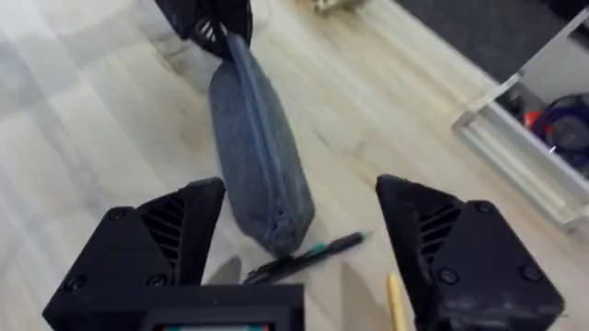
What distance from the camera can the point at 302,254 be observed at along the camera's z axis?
330mm

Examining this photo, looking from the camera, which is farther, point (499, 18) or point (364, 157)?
point (499, 18)

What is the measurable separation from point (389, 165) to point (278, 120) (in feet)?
0.54

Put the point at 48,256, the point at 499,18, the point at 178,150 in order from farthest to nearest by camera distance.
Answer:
the point at 499,18, the point at 178,150, the point at 48,256

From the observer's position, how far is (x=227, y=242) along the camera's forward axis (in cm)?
32.9

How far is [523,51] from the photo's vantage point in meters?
2.07

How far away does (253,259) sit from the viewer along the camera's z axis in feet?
1.06

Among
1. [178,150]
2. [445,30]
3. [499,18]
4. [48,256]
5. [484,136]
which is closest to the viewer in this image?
[48,256]

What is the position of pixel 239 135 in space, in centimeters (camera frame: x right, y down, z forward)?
(-5.3, -2.3, 30.5)

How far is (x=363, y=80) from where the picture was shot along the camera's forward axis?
48.1 cm

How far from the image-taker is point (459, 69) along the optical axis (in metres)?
0.53

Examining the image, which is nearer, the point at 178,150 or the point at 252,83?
the point at 252,83

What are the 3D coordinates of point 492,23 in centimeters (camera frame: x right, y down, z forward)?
(126.3, -89.3, 218.6)

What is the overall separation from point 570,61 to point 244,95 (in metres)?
0.41

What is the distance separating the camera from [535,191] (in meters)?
0.42

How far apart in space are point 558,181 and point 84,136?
55.3 cm

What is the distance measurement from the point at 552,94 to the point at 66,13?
65.0 centimetres

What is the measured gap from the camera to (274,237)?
0.29 metres

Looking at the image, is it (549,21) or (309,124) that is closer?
(309,124)

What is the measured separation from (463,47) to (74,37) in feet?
6.80

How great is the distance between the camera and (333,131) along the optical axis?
1.383ft

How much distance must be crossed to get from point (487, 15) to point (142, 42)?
243.6 cm

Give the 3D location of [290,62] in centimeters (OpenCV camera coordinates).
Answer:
(-1.1, -13.9, 47.4)
